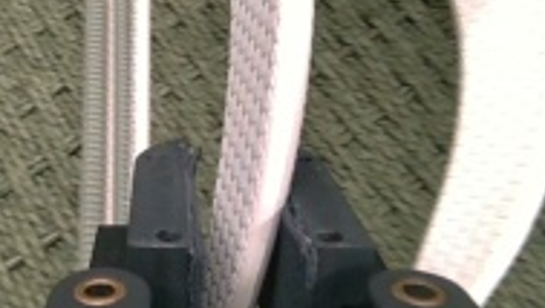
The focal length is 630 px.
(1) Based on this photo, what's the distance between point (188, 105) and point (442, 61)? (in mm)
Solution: around 85 mm
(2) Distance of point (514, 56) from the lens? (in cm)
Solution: around 9.1 cm
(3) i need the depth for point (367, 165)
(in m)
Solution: around 0.202 m
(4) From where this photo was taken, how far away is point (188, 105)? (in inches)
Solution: around 8.3 in
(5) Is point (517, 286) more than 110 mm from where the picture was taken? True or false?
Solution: true
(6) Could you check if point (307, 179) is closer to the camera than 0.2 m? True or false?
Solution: true
